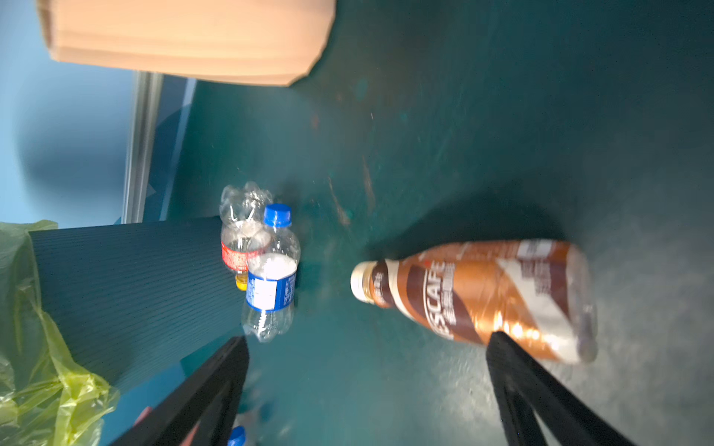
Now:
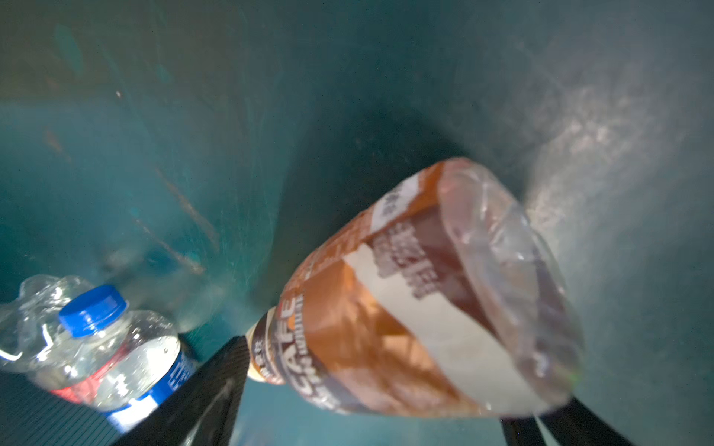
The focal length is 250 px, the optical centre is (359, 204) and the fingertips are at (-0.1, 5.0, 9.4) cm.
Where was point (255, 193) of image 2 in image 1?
[415, 193]
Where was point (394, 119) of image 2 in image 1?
[522, 190]
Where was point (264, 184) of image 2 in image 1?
[425, 191]
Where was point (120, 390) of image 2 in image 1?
[261, 269]
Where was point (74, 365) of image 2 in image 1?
[243, 241]
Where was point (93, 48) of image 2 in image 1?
[374, 92]
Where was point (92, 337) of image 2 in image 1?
[266, 229]
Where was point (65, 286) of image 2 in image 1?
[264, 194]
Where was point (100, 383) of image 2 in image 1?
[249, 260]
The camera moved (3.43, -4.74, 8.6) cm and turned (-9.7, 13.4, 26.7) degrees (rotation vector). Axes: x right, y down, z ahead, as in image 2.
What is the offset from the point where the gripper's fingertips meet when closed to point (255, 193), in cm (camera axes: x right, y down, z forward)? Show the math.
Match in image 1: (415, 193)
Lens distortion: small
Without the rotation = (415, 193) rotated by (9.7, -13.4, -26.7) degrees = (338, 141)
Disparity in x = 338 - 255 = 83 px
Pixels from centre = 338 - 359 = -21 px
Depth = (focal length * move right - pixels from centre * move ahead) / disparity = (250 * 3.43 - (-21) * 8.6) / 83 = (857.5 - (-180.6)) / 83 = 1038.1 / 83 = 12.5 cm
Right of the camera = (x - centre x) * depth / focal length = (255 - 359) * 12.5 / 250 = -5.2 cm
Down from the camera = (y - centre y) * depth / focal length = (193 - 204) * 12.5 / 250 = -0.6 cm
Offset = (right, down, depth) - fingertips = (-5.2, -0.6, 12.5) - (-0.1, 5.0, 9.4) = (-5.1, -5.6, 3.1) cm
Would the fingertips close on that exact spot? no
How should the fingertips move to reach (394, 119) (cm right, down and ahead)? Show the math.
Match in image 1: (522, 190)
Lens distortion: small
Without the rotation = (522, 190) rotated by (9.7, -13.4, -26.7) degrees = (425, 97)
Disparity in x = 425 - 394 = 31 px
Pixels from centre = 425 - 359 = 66 px
Depth = (focal length * move right - pixels from centre * move ahead) / disparity = (250 * 3.43 - 66 * 8.6) / 31 = (857.5 - 567.6) / 31 = 289.9 / 31 = 9.4 cm
Right of the camera ~ 1.3 cm
Down from the camera ~ -3.0 cm
Offset = (right, down, depth) - fingertips = (1.3, -3.0, 9.4) - (-0.1, 5.0, 9.4) = (1.4, -8.0, 0.0) cm
Would the fingertips close on that exact spot? no
